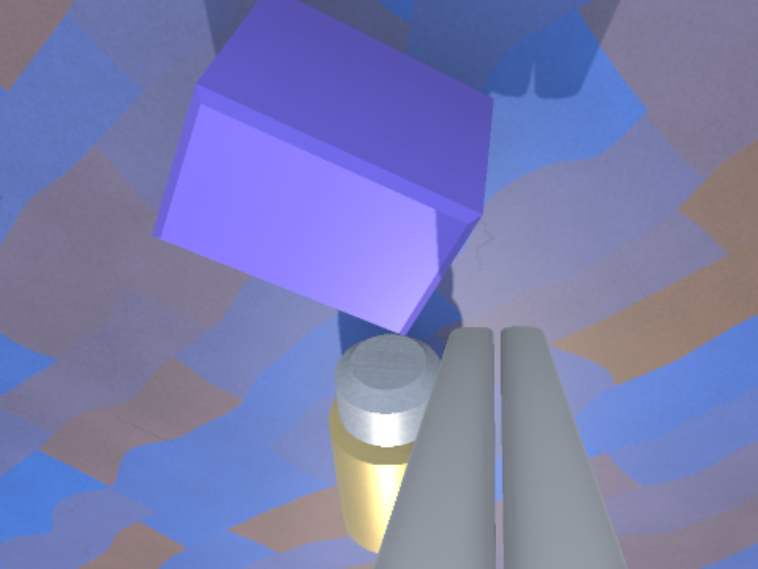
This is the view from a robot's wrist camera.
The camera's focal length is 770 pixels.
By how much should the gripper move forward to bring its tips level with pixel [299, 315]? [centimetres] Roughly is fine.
3 cm.
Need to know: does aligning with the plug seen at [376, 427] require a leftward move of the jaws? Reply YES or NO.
YES.
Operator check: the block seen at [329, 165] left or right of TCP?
Left.
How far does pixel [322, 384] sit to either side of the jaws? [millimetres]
Left: 34 mm.
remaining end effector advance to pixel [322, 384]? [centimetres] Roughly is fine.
3 cm.
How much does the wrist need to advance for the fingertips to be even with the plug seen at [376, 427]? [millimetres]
7 mm.
